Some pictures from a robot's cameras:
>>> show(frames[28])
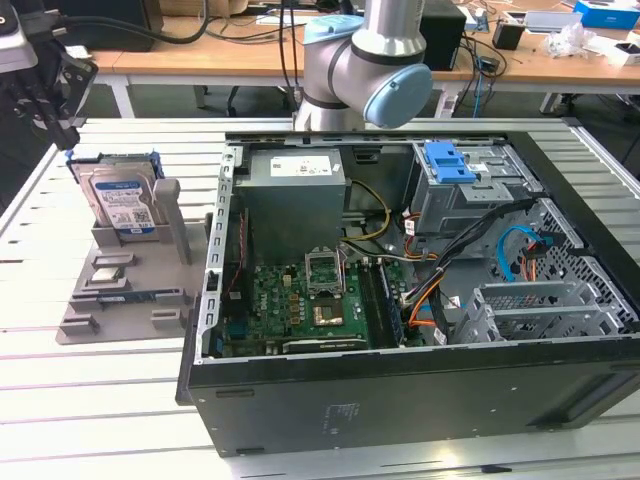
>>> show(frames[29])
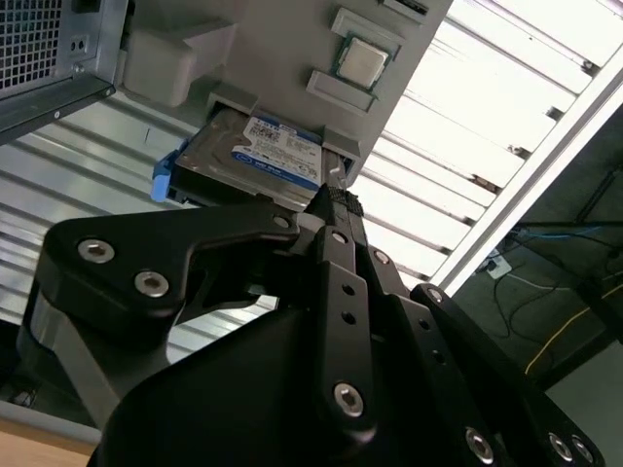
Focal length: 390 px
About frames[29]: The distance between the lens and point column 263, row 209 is 11.4 cm.
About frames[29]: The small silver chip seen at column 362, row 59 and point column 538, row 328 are 162.1 cm apart.
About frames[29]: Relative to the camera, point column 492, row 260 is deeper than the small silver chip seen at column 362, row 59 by 108.2 cm.
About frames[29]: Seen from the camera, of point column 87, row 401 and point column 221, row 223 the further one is point column 221, row 223.
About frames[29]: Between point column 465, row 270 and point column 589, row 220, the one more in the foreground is point column 465, row 270.
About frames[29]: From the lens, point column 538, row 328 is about 154.8 cm away.
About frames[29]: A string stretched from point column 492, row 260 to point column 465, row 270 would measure 107.8 cm.
